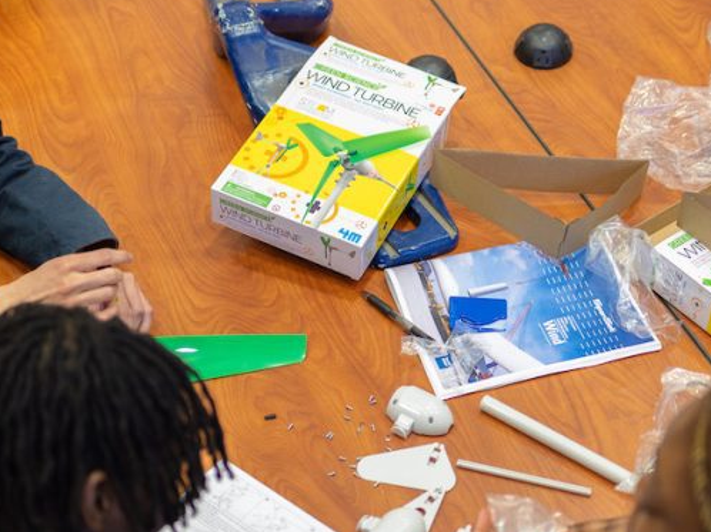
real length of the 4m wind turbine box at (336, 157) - 0.9 feet
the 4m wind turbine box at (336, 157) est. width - 0.6 feet
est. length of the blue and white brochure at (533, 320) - 0.9 feet
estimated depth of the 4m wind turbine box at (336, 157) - 6.0 feet
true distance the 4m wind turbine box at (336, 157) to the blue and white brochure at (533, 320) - 0.9 feet
